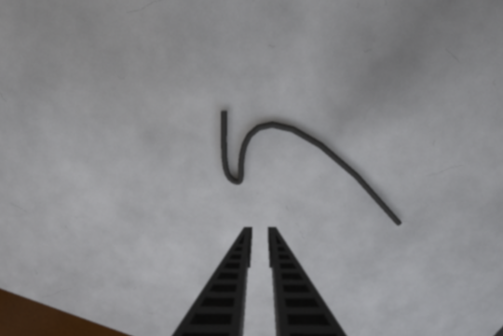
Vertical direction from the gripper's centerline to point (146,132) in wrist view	up
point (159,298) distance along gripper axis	7 centimetres
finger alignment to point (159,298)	11 centimetres to the left and 12 centimetres down
